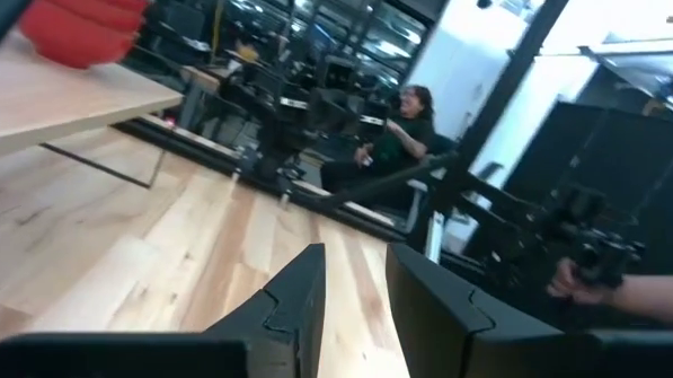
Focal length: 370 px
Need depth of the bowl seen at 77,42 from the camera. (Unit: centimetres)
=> 33.6
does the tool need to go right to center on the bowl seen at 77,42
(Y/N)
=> N
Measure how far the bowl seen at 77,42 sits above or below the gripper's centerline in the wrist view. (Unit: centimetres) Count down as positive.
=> -7.7
